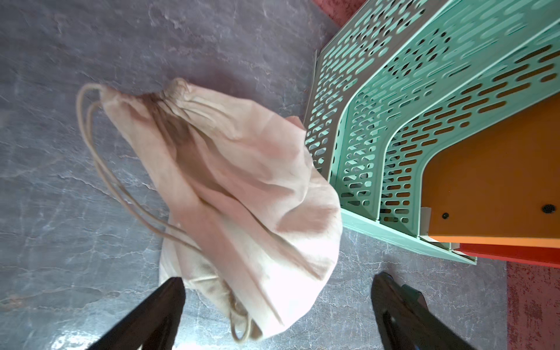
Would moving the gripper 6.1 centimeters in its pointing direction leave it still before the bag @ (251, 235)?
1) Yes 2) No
2

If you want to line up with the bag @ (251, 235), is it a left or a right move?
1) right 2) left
2

